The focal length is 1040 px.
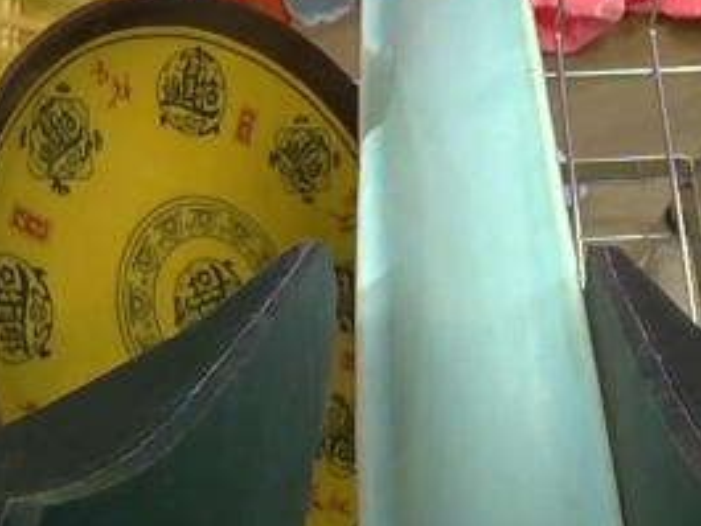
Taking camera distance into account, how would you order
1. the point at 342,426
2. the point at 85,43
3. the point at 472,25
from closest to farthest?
the point at 472,25 < the point at 85,43 < the point at 342,426

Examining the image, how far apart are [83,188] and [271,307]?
0.14 meters

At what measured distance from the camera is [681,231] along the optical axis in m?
0.58

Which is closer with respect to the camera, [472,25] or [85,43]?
[472,25]

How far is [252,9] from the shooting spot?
10.78 inches

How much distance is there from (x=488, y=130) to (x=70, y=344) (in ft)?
0.38

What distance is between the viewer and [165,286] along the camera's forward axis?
0.26 meters

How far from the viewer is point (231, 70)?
28.0 centimetres

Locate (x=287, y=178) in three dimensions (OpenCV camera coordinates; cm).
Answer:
(-1.7, -2.4, 29.5)

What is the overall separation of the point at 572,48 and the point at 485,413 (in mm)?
568

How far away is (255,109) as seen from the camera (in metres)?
0.29

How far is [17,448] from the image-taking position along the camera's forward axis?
0.279ft

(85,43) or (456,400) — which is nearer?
(456,400)

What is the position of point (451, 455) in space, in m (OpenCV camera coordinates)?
(0.013, 0.025, 0.137)

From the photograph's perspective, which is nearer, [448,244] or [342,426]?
[448,244]

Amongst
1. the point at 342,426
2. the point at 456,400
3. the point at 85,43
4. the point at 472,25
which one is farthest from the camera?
the point at 342,426

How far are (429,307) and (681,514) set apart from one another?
8.9 centimetres

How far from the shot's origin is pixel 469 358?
142 mm

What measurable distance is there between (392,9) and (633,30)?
0.51 metres

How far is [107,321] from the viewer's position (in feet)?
0.80

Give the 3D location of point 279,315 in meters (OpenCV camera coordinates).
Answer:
(-0.008, 0.006, 0.118)

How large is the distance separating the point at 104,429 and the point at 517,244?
73 millimetres

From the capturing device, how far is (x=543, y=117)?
0.16m
